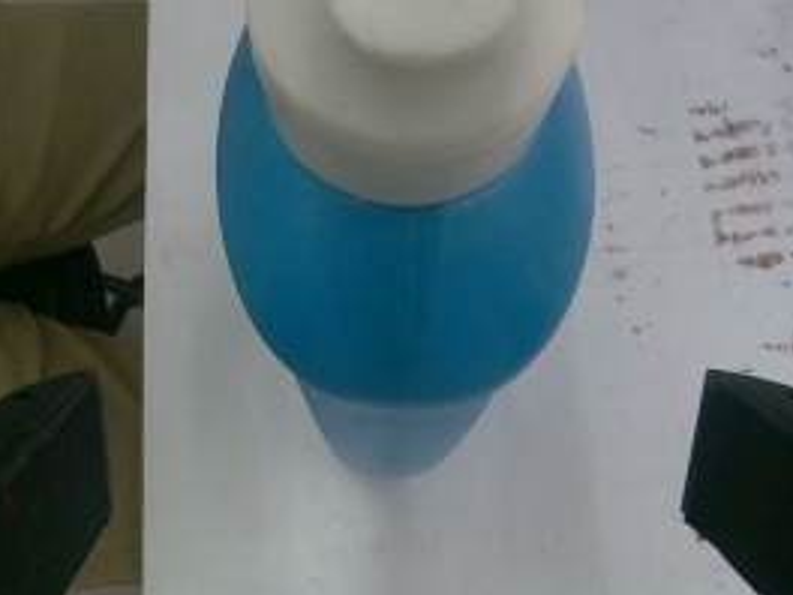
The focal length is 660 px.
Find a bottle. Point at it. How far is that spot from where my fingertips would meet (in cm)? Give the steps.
Where the fingertips would meet: pixel (387, 397), depth ≈ 11.2 cm
Bottle: pixel (404, 145), depth ≈ 5.8 cm
Forward = object depth - fingertip depth = 5.8 - 11.2 = -5.4 cm
Right of the fingertips ≈ -0.3 cm
Down from the fingertips ≈ -2.5 cm
Distance = sqrt(forward^2 + right^2 + down^2) = sqrt((-5.4)^2 + (-0.3)^2 + (-2.5)^2) = 6.0 cm
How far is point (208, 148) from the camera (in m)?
0.27
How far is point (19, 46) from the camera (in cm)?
40.6
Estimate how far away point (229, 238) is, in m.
0.09
